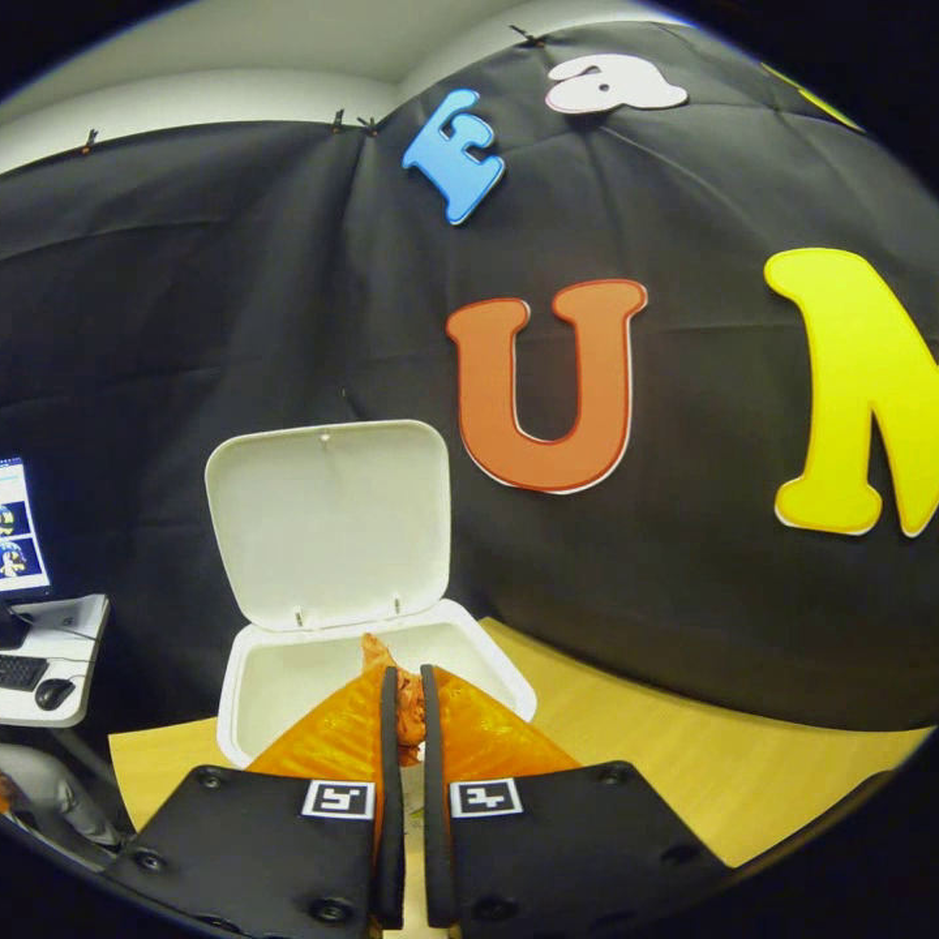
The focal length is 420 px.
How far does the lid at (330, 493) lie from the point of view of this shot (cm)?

31.5 cm

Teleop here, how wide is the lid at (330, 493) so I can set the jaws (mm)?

192 mm

